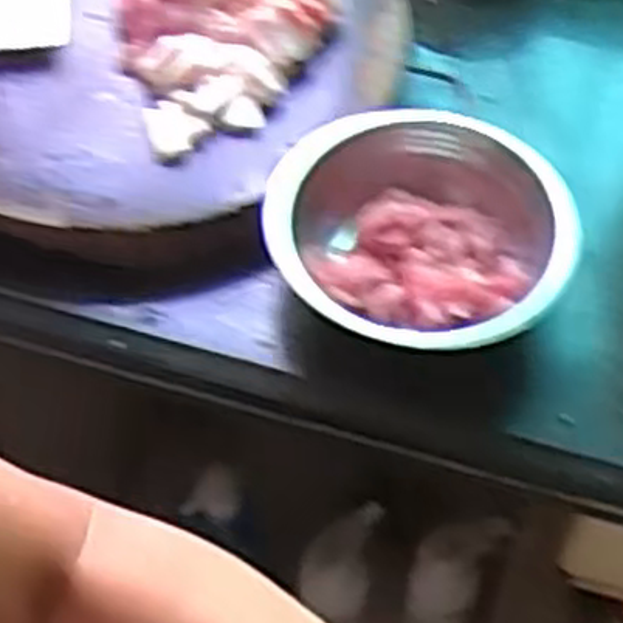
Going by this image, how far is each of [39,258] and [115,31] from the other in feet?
0.53

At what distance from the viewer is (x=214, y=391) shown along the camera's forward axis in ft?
2.10

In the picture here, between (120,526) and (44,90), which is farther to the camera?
(44,90)

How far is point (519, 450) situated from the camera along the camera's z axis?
0.61m

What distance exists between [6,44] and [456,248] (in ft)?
1.08

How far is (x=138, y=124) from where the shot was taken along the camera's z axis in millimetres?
681

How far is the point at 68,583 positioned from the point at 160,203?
329 mm

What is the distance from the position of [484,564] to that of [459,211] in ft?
1.84

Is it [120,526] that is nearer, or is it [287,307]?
[120,526]

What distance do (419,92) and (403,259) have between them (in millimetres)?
141

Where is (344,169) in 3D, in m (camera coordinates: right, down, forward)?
(0.020, -0.086, 0.677)

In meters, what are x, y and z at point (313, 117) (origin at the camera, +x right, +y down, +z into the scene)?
(0.002, -0.122, 0.704)

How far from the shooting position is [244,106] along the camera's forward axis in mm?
686

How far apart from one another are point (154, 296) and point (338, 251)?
4.39 inches

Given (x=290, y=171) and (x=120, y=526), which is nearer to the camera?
(x=120, y=526)

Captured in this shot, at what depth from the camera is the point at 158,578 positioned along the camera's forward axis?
38.4cm

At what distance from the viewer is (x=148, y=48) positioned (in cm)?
70.5

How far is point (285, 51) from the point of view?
70.1 cm

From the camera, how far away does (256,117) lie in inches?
27.01

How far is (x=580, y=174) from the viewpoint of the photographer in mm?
761

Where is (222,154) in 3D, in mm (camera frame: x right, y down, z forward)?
(-53, -95, 678)
